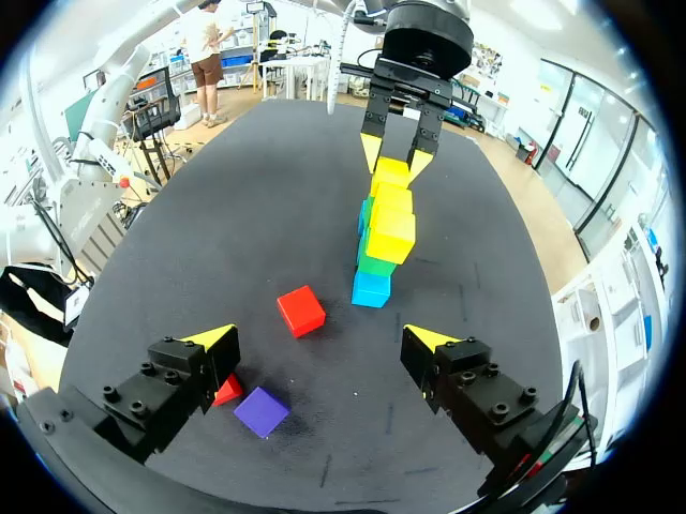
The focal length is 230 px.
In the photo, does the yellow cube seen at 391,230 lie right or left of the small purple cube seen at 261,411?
right
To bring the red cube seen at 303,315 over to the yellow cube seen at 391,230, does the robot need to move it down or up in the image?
up
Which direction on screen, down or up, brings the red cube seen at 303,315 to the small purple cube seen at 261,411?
down
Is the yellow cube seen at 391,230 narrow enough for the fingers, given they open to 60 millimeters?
yes
